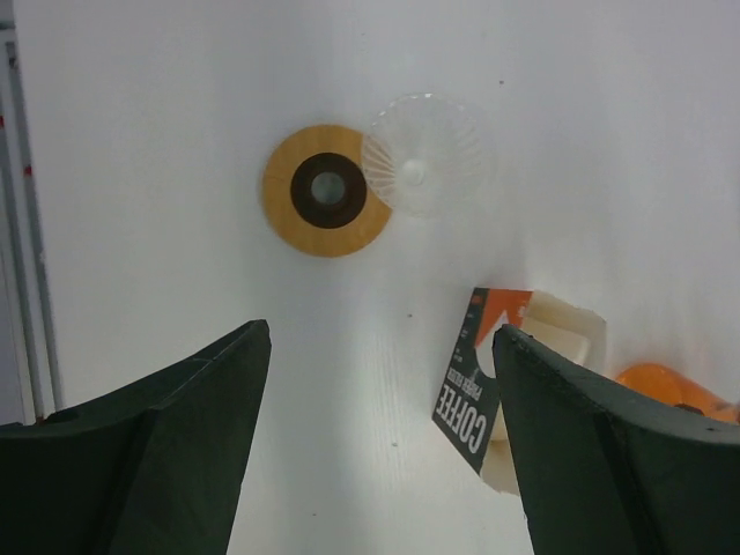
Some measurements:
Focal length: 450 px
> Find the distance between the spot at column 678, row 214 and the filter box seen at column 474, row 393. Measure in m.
0.282 meters.
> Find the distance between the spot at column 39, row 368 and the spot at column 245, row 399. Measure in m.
0.401 meters.
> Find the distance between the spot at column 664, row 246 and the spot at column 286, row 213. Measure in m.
0.365 meters.
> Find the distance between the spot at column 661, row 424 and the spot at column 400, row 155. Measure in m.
0.378 meters.
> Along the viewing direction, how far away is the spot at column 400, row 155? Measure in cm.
42.2 centimeters.
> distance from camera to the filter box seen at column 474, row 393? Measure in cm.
35.0 centimeters.
